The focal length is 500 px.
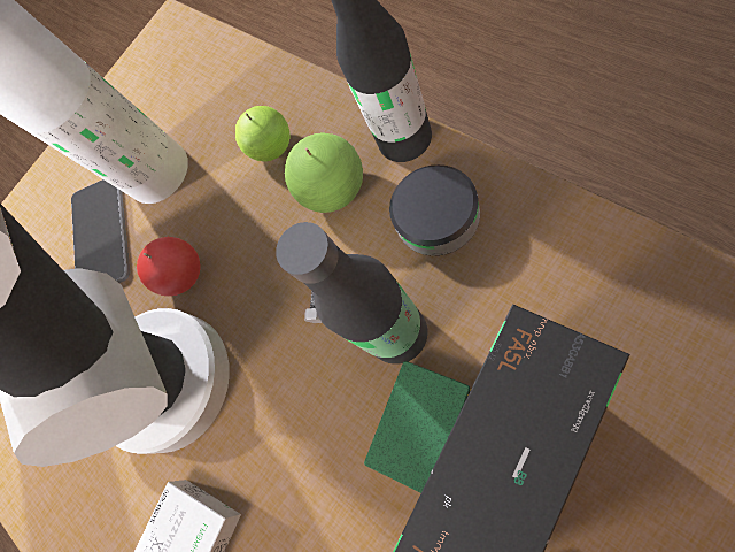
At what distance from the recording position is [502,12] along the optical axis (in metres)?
1.56

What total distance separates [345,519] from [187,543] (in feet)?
0.47

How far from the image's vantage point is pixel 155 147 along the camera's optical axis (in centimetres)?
56.2

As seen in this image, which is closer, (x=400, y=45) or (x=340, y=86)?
(x=400, y=45)

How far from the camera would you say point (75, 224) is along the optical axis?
0.63m

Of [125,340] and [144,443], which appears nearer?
[125,340]

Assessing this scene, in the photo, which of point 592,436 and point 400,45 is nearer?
point 592,436

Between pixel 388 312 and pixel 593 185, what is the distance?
116.2 cm

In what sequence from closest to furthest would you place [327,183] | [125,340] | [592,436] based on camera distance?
[592,436]
[125,340]
[327,183]

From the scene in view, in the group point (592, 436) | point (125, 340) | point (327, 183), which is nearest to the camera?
point (592, 436)

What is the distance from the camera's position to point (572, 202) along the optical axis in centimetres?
46.9

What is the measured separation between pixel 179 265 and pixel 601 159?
119.1 cm

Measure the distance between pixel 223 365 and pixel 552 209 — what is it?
0.36m

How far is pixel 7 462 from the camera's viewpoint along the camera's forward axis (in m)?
0.56

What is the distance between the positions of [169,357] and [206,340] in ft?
0.12

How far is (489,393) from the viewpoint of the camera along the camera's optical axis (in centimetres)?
25.3

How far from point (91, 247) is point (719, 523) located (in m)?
0.68

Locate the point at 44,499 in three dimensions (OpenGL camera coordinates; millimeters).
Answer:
(-345, -238, -530)

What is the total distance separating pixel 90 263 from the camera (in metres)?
0.60

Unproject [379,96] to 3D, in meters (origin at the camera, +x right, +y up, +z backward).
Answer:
(0.010, 0.156, -0.430)

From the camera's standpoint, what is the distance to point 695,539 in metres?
0.37

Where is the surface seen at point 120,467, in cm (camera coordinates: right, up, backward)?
(-25.7, -19.9, -51.6)

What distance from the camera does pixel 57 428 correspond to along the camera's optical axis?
361 millimetres
